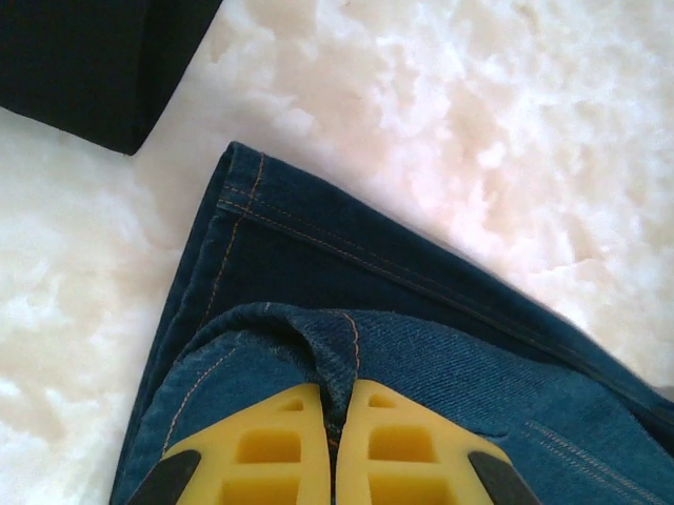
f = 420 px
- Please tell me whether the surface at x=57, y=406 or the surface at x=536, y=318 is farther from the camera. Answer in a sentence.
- Comparing how far the surface at x=57, y=406 and the surface at x=536, y=318 are from the camera, the farther is the surface at x=536, y=318.
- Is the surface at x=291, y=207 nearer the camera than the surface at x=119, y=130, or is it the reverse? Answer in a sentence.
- Looking at the surface at x=291, y=207 and the surface at x=119, y=130, the camera sits closer to the surface at x=119, y=130.
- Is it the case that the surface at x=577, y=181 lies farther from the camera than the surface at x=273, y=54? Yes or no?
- Yes.
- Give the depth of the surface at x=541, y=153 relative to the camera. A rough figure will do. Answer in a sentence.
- The estimated depth of the surface at x=541, y=153 from the camera is 28 centimetres.
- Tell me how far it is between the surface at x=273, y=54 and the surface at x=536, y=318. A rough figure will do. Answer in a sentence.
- The distance from the surface at x=273, y=54 to the surface at x=536, y=318 is 23 centimetres.
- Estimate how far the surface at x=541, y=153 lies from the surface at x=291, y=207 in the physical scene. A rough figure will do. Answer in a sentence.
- The vector from the surface at x=291, y=207 to the surface at x=541, y=153 has a length of 19 centimetres.
